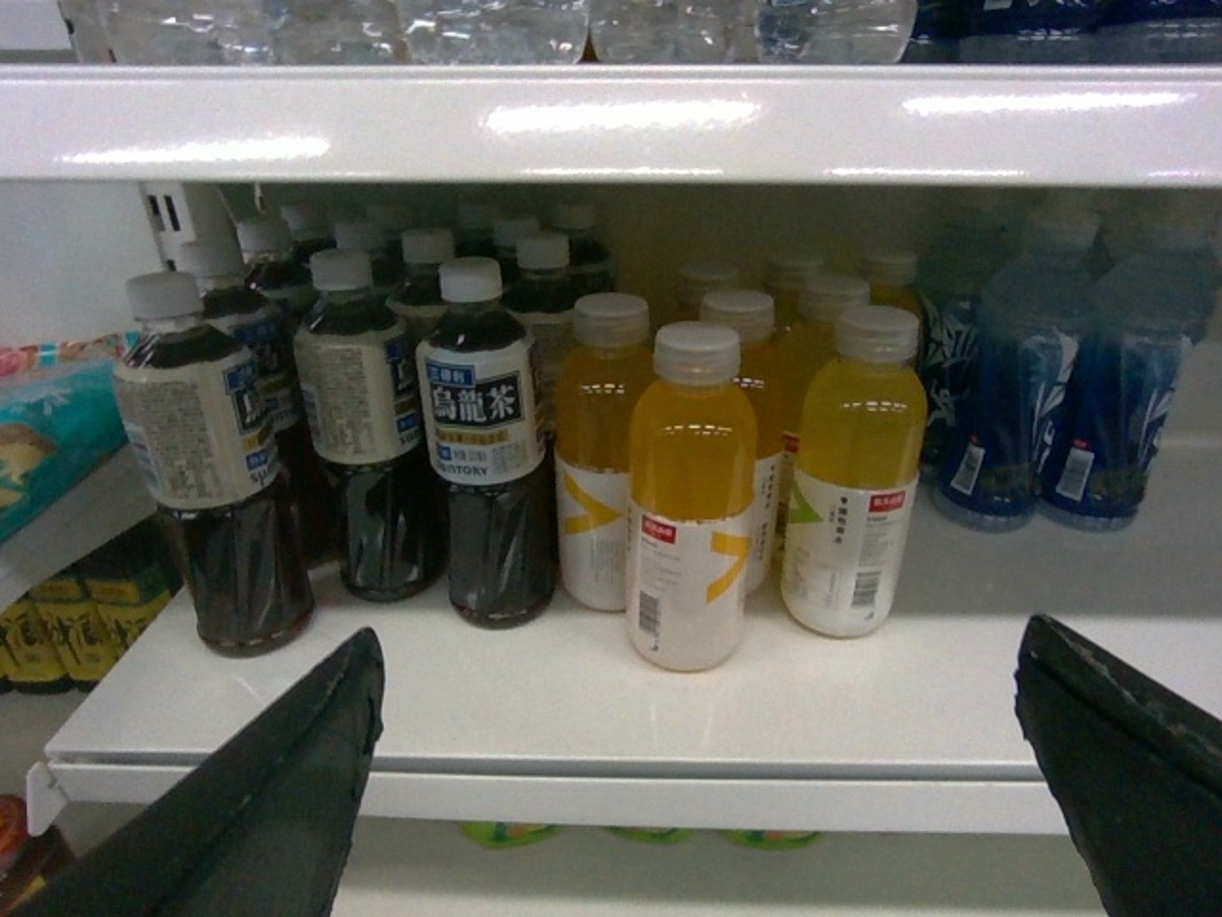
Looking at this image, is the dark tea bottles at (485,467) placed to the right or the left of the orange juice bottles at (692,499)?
left
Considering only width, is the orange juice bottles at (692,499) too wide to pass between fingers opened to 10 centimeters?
no
